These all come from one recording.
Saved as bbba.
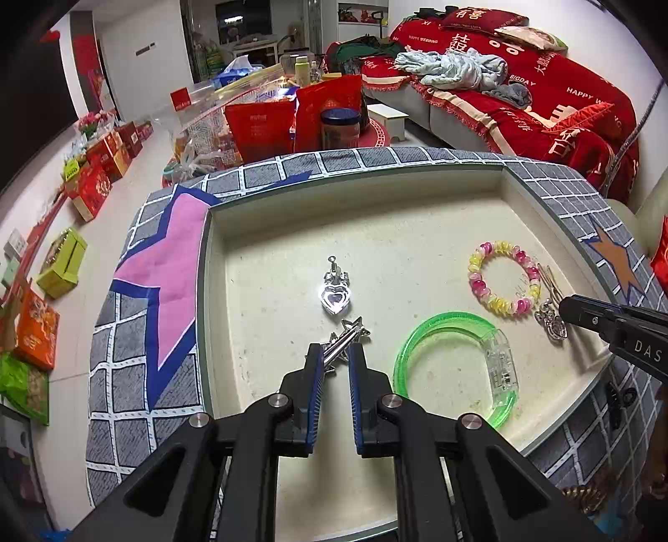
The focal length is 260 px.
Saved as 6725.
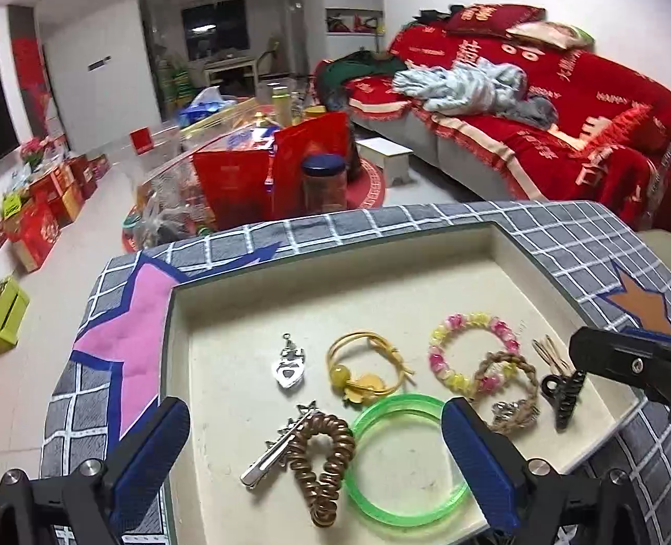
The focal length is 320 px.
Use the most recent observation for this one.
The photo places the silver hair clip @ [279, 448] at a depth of 15.3 centimetres.
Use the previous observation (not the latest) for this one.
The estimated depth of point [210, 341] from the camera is 12.2 centimetres.
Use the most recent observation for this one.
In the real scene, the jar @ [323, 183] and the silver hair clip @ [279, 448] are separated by 55.0 centimetres, point to point.
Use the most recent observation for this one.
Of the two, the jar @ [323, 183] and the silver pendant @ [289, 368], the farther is the jar.
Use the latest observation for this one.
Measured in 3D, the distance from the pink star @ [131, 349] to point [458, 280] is 28.0 centimetres.
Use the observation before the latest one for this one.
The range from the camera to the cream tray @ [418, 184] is 20.1 centimetres.
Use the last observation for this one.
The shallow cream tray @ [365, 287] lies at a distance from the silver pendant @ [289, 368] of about 9.5 centimetres.
